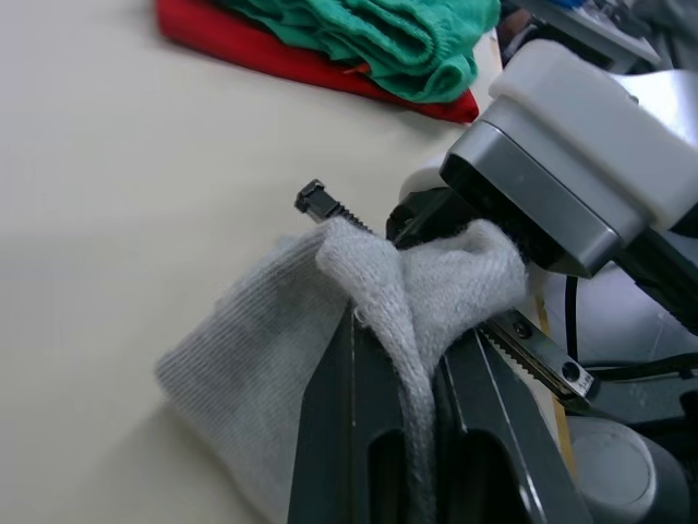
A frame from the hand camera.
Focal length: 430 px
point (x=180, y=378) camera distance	10.6 cm
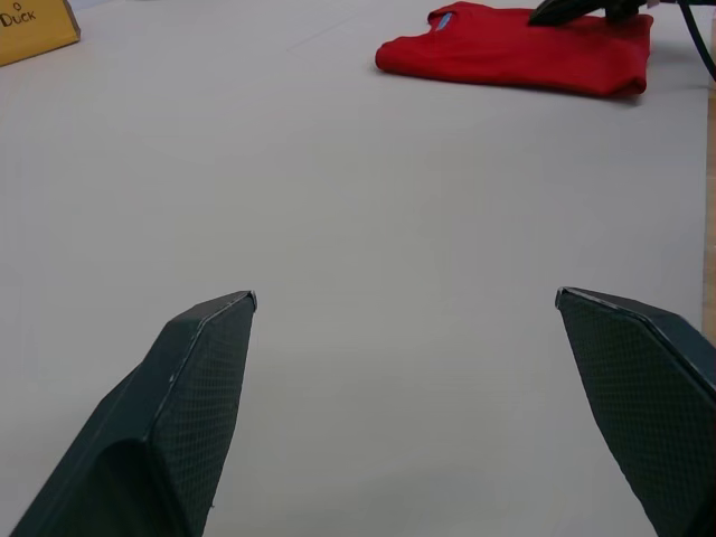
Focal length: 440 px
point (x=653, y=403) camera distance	6.9 cm
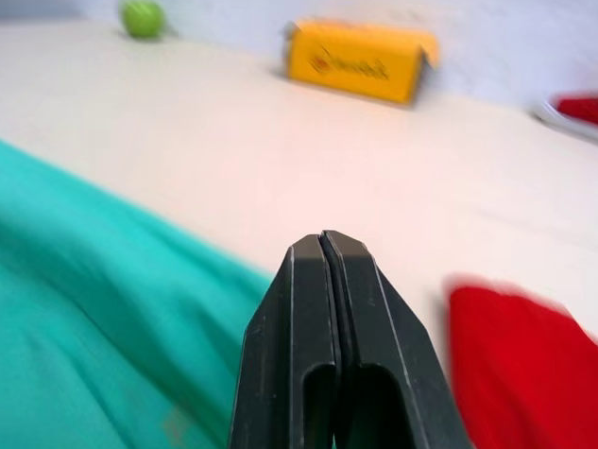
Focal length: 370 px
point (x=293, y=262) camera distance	7.6 cm
